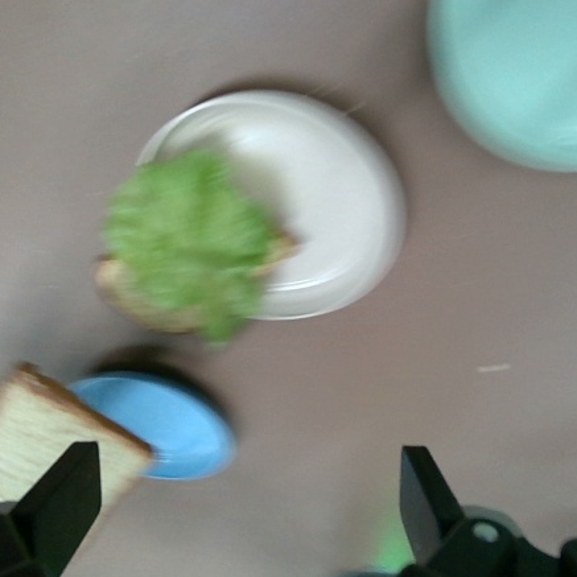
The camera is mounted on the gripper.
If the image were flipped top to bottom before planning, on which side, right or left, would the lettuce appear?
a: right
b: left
b
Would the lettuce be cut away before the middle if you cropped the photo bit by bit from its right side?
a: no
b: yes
a
